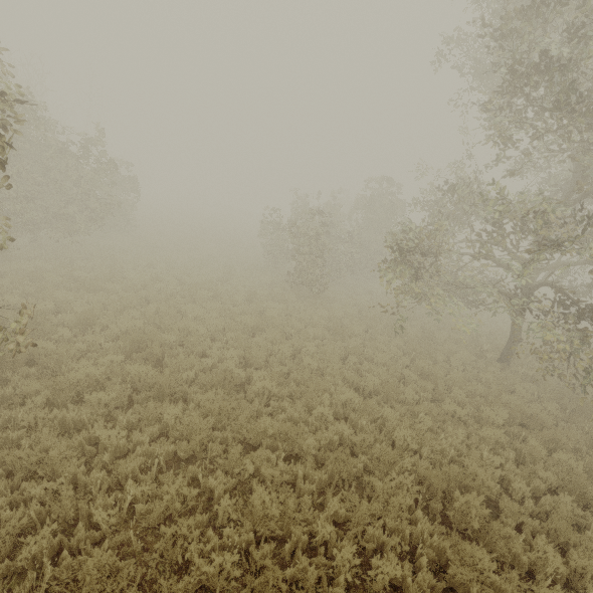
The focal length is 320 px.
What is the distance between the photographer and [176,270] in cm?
1553

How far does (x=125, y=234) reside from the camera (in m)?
22.4

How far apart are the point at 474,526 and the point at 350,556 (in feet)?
7.93

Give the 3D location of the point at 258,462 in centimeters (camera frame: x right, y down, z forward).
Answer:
(-70, 309, 601)

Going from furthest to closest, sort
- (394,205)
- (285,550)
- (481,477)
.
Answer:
(394,205) > (481,477) > (285,550)

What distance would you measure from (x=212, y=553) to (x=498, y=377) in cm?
1152

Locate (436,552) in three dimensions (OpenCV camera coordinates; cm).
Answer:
(224, 407, 508)

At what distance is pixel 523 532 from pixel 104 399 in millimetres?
8413

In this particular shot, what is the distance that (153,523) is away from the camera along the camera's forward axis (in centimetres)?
475

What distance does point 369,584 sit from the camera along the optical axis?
15.1 feet

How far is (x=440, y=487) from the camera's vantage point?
19.5 ft

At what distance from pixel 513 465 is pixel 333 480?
426 cm

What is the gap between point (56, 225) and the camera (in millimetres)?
14816

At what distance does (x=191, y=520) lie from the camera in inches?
176

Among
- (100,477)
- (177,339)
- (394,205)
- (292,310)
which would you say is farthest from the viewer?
(394,205)

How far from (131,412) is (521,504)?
833cm

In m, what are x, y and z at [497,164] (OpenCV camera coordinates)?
(6.22, -4.10, 9.84)

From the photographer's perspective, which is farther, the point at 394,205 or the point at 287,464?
the point at 394,205

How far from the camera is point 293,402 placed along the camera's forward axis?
304 inches

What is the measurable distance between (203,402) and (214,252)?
15880 millimetres

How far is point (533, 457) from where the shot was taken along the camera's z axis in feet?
25.0

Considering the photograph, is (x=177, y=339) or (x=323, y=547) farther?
(x=177, y=339)
